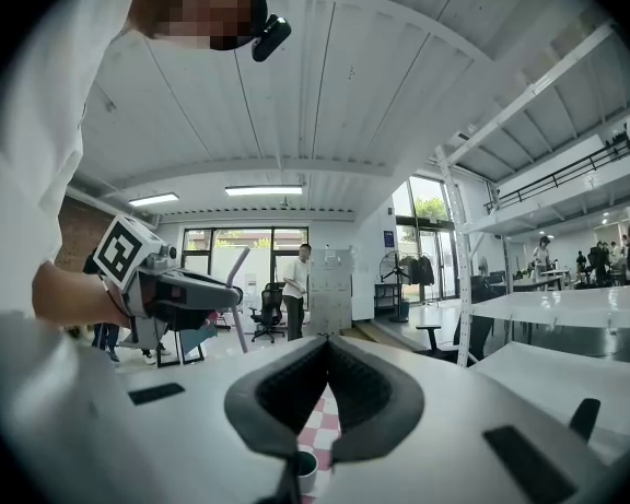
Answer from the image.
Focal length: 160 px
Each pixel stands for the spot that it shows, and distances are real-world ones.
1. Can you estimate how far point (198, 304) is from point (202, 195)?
3.81 m.
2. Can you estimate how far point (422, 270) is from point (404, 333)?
2.12 m.
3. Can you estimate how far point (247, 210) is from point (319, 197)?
1.79 m.
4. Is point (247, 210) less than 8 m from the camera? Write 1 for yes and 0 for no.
1
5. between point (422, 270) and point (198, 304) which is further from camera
Point (422, 270).
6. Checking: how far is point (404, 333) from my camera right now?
2.15 m.
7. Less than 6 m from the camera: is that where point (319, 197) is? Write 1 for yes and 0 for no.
1
